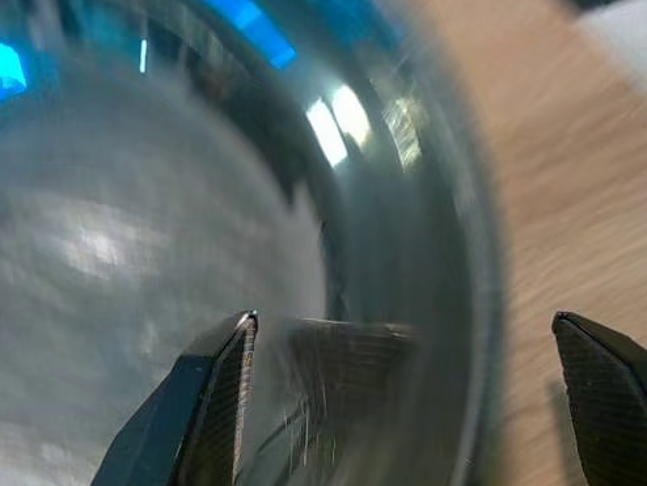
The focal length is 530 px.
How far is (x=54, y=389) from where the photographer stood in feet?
0.365

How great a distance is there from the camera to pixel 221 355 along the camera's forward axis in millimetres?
83

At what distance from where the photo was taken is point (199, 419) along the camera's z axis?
0.072 meters

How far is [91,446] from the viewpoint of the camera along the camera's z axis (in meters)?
0.096

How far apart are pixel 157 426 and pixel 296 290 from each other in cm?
5.0

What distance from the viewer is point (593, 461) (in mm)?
86

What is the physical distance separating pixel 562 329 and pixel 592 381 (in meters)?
0.013

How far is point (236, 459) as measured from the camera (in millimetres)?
90

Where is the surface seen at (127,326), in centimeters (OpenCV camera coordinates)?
(-4.2, 1.8, 11.5)

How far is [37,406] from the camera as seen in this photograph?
0.113 metres

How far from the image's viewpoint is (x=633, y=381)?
0.073 meters

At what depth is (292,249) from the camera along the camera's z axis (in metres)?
0.121

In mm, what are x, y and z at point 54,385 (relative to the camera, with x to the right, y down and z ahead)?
(-55, 29, 109)

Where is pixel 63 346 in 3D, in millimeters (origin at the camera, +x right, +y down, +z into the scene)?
(-54, 21, 111)
